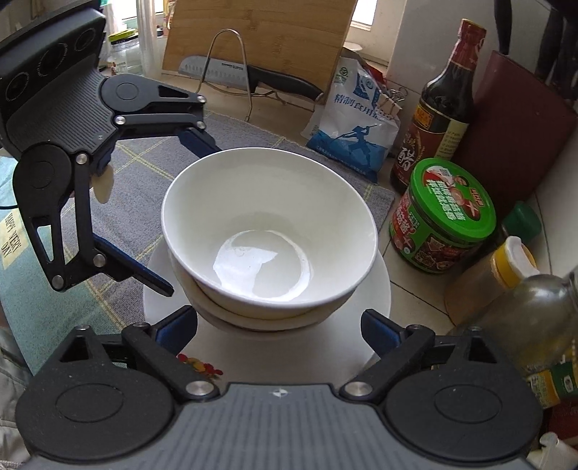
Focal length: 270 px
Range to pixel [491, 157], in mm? Approx. 222 mm.
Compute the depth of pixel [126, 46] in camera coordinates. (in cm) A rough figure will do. Approx. 44 cm.
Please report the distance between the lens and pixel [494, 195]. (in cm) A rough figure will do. Approx. 24 cm.
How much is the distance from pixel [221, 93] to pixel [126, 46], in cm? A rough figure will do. Approx. 32 cm.
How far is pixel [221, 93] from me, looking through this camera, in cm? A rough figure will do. Approx. 47 cm.
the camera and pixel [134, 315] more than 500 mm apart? No.
